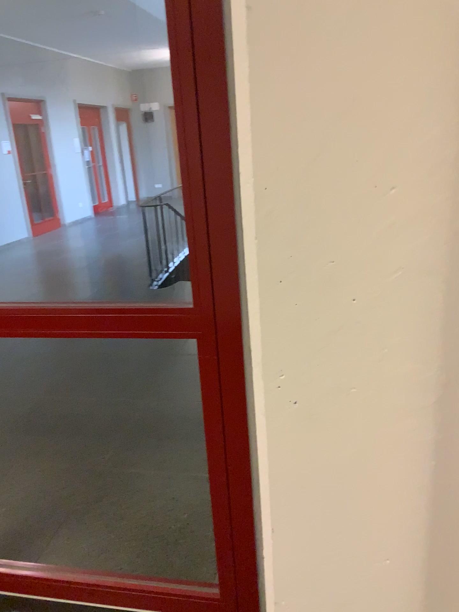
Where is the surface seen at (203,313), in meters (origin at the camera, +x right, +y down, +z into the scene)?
(-0.07, 0.04, 1.35)

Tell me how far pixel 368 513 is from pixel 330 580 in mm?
143

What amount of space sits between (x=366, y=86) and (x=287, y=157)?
0.37 feet

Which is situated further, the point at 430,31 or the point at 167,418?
the point at 167,418

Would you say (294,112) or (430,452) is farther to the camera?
(430,452)

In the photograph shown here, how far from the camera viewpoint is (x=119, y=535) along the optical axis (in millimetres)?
2082

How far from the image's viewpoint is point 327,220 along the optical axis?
0.61m

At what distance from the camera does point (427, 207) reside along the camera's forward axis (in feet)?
1.92

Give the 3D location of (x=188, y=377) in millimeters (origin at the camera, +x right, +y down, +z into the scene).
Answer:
(-270, 534, 3465)

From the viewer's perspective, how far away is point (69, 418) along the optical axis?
3.00 meters

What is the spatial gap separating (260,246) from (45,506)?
210cm

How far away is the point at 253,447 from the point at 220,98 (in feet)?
2.55

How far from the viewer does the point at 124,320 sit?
1.39 metres

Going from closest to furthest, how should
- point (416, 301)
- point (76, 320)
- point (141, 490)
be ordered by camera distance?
point (416, 301) → point (76, 320) → point (141, 490)

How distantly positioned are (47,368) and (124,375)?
620 millimetres

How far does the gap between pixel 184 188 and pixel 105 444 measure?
1.85 metres

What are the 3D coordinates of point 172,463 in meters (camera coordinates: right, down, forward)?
(-0.28, 0.82, 2.52)

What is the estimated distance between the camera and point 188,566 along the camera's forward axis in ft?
6.21

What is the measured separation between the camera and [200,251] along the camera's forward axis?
1299 mm

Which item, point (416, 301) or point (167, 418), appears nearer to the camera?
point (416, 301)

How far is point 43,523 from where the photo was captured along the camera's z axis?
2.18 metres

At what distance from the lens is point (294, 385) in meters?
0.69

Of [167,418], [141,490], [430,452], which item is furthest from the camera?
[167,418]
